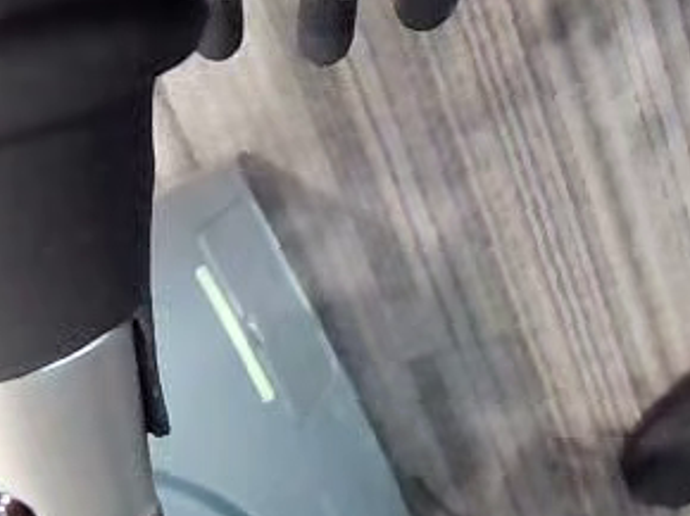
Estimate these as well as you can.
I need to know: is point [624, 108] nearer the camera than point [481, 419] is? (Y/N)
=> Y
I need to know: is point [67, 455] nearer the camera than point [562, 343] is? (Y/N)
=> Y
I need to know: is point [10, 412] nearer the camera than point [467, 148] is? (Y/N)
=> Y
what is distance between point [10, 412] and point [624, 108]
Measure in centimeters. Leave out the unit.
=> 53.2
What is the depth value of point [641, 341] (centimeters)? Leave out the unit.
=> 57.5
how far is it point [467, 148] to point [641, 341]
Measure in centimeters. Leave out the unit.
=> 19.3
